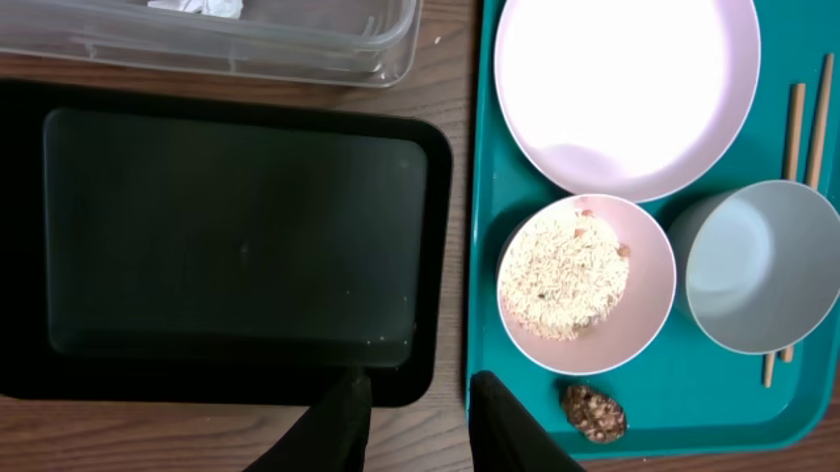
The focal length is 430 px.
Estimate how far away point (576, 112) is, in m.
0.300
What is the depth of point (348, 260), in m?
0.301
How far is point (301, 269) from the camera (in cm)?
29.8
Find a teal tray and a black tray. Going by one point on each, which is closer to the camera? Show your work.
Teal tray: pixel (701, 407), depth ≈ 35.0 cm
Black tray: pixel (124, 329), depth ≈ 29.1 cm
Depths: 29.1 < 35.0
Answer: black tray
